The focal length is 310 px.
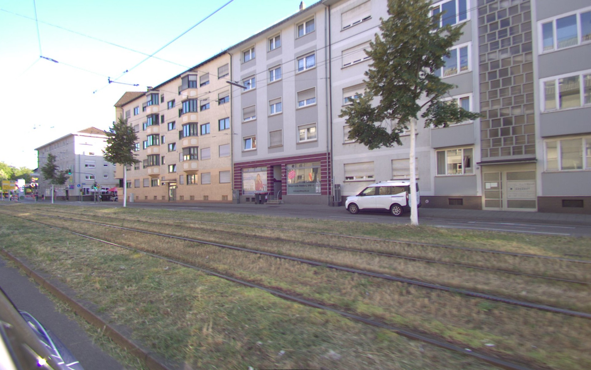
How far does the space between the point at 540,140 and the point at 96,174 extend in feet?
267

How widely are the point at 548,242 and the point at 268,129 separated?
23.5 m

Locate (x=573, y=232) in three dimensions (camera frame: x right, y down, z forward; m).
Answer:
(8.64, 1.43, 9.37)

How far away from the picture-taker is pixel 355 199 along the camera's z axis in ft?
59.5

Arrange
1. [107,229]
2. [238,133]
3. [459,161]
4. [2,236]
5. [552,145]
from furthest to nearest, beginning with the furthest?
[238,133], [459,161], [552,145], [107,229], [2,236]

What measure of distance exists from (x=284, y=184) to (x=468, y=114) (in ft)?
61.0

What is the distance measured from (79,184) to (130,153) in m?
55.3

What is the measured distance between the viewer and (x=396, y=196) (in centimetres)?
1637

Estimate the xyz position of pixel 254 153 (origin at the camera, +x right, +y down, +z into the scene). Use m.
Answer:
(-3.52, -2.86, 29.49)

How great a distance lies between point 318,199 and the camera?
24443 millimetres

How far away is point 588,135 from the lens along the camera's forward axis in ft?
45.6

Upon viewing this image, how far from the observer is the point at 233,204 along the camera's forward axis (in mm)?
30983

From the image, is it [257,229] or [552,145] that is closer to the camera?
[257,229]

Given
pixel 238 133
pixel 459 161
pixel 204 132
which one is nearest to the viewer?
pixel 459 161

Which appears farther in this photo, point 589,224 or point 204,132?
point 204,132

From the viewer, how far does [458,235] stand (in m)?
8.63

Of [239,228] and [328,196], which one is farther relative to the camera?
[328,196]

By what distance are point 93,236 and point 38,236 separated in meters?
1.42

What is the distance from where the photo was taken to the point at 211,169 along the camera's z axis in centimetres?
3431

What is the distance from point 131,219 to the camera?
1618 cm

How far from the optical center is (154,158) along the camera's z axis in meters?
42.8

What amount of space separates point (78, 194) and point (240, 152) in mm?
57670

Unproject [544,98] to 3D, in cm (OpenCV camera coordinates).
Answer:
(1213, -395, 1466)
